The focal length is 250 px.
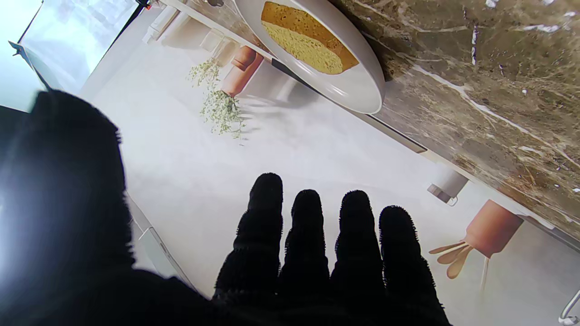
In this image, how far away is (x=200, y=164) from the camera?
754mm

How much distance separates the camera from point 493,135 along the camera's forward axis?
283 mm

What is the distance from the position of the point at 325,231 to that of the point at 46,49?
288.6 centimetres

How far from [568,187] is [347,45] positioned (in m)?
0.296

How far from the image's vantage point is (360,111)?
40.1 centimetres

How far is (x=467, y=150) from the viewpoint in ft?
1.195

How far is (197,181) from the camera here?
74.4 cm

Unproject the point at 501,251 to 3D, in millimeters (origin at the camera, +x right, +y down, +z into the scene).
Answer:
(429, 172, 500)

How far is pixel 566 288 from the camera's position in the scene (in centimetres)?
45.5

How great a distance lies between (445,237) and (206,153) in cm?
66.2

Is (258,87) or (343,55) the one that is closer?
(343,55)

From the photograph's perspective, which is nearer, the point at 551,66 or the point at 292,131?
the point at 551,66

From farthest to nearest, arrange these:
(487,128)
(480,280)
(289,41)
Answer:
(480,280), (289,41), (487,128)

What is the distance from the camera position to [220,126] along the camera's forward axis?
762mm

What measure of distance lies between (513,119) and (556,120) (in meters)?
0.038

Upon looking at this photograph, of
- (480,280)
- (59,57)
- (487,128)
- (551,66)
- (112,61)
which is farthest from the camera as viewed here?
(59,57)

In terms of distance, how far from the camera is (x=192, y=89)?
0.819 metres

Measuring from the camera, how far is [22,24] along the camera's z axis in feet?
7.394

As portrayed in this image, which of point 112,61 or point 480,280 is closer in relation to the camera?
point 480,280

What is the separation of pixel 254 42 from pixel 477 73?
1.704ft

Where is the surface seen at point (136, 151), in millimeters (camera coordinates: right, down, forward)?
(-524, -55, 834)

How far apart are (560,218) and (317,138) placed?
0.475 m

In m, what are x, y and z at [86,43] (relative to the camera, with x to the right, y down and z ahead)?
(-1.607, -0.975, 1.910)
